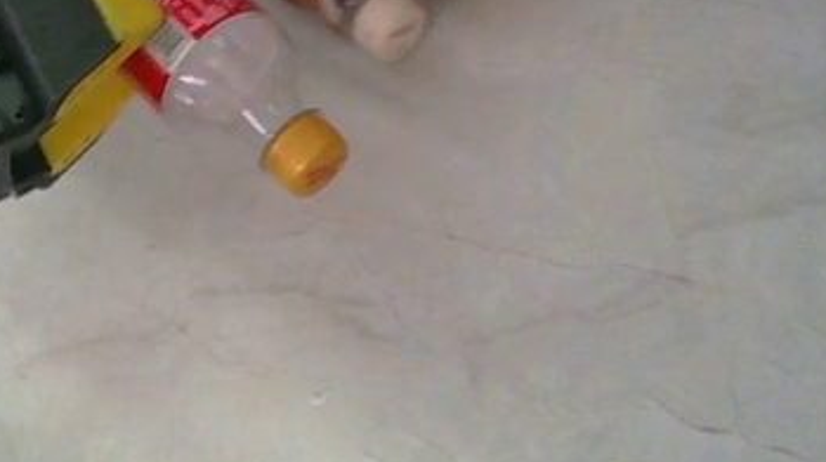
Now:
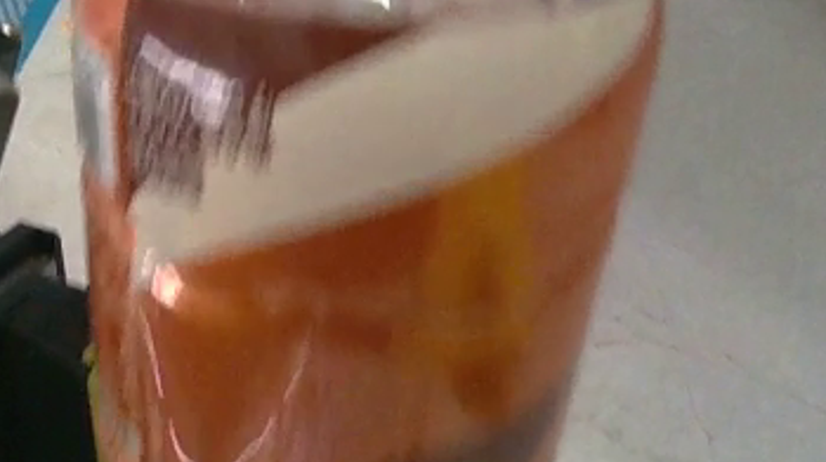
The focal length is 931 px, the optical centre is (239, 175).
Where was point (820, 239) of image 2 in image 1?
[422, 123]
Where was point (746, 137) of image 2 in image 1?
[374, 69]
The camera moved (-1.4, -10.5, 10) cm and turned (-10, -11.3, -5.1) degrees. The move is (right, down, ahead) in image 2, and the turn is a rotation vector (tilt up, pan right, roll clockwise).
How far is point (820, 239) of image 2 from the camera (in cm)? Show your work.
In image 1: (422, 123)
Lens distortion: small
Without the rotation = (422, 123) rotated by (10, 11.3, 5.1) degrees = (643, -25)
Shift in y = -25 − 239 = -264 px
Pixels from centre = -25 − 175 = -200 px
Depth = (focal length × move down − pixels from centre × move ahead) / shift = (931 × (-10.5) − (-200) × 10) / (-264) = (-9775.5 − (-2000)) / (-264) = -7775.5 / (-264) = 29.5 cm
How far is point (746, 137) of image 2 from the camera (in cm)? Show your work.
In image 1: (374, 69)
Lens distortion: small
Without the rotation = (374, 69) rotated by (10, 11.3, 5.1) degrees = (596, -89)
Shift in y = -89 − 137 = -226 px
Pixels from centre = -89 − 175 = -264 px
Depth = (focal length × move down − pixels from centre × move ahead) / shift = (931 × (-10.5) − (-264) × 10) / (-226) = (-9775.5 − (-2640)) / (-226) = -7135.5 / (-226) = 31.6 cm
